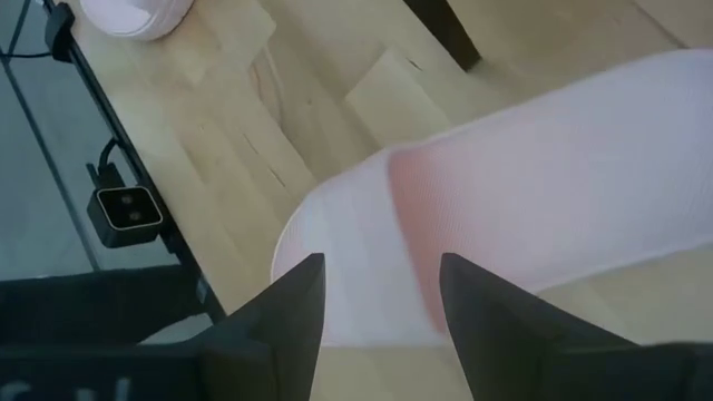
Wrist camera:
By how much, and which way, is the pale pink slide @ (558,191) off to the side of the gripper?
(a) left by 8.9 cm
(b) right by 8.9 cm
Answer: b
Along the gripper's forward direction, how far do the fingertips have left to the pale pink slide @ (558,191)?
(a) 7.1 cm
(b) 3.3 cm
Answer: a
